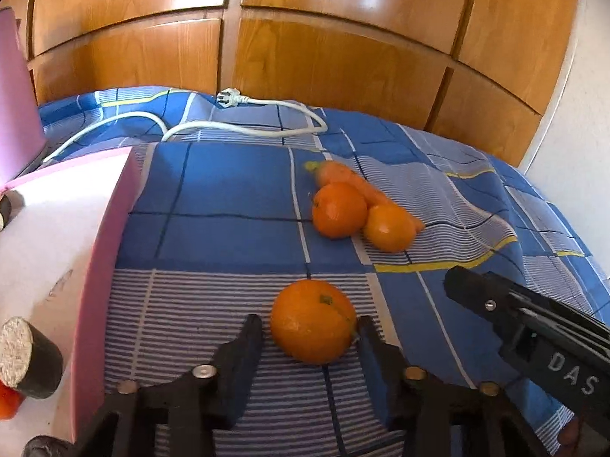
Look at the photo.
**Question:** Is the breadth of the large orange at pixel <313, 318> smaller than 0.024 m?
**Answer:** No.

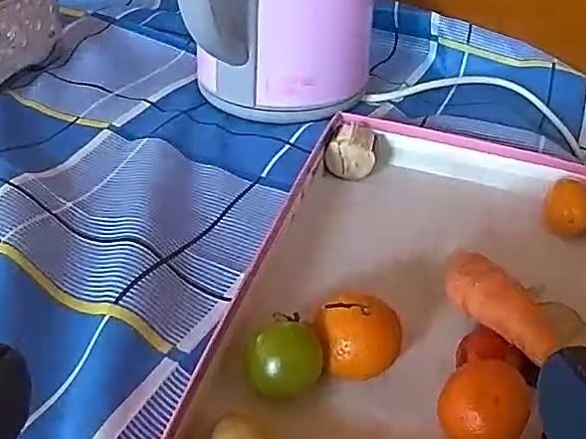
**Question:** Is the breadth of the green tomato at pixel <285, 356> smaller than 0.013 m?
**Answer:** No.

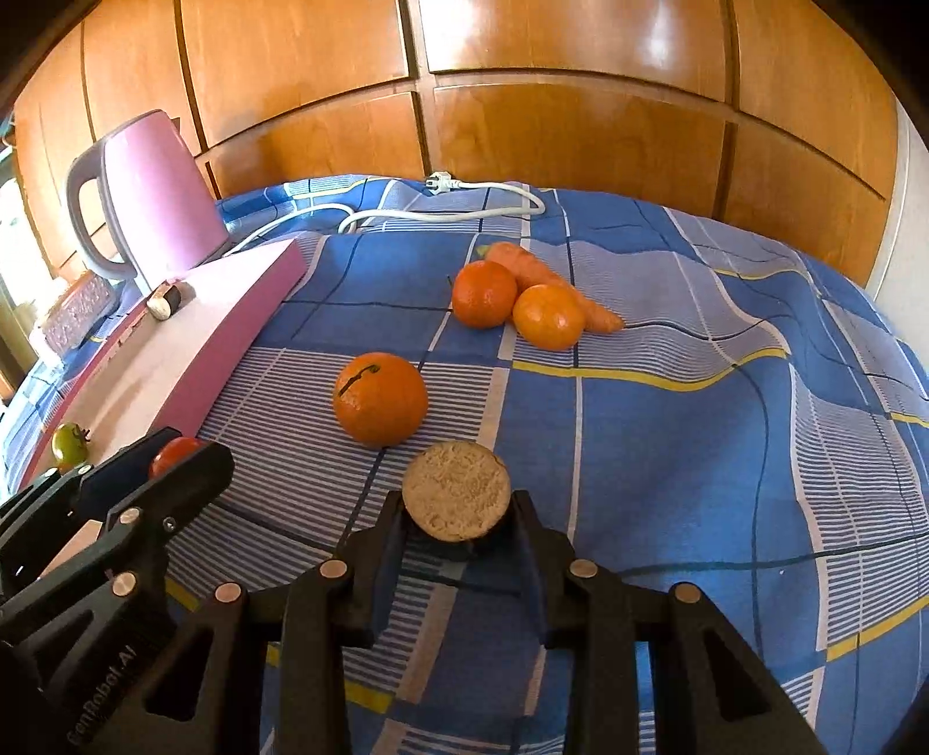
**Question:** Is the breadth of the pale slice at pixel <456, 486> smaller than 0.02 m?
**Answer:** No.

